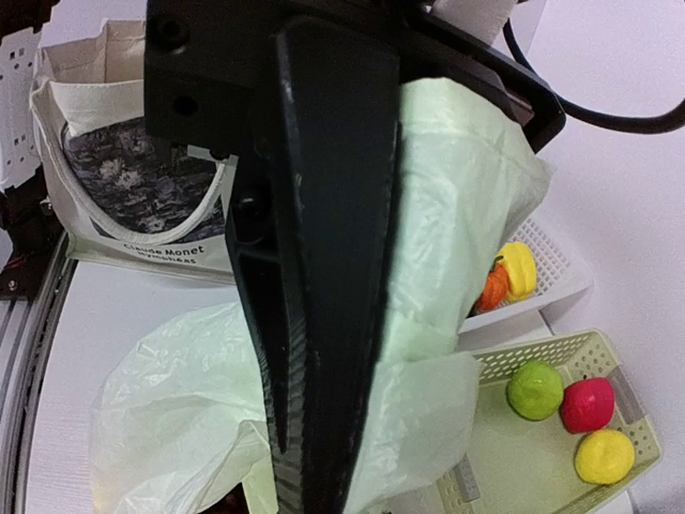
How far away does point <86, 320> sit from the point where this was shot (centimetres)? Answer: Point <86, 320> sits about 38.3cm away.
Find a beige basket and give the pixel. Answer: <535, 450>
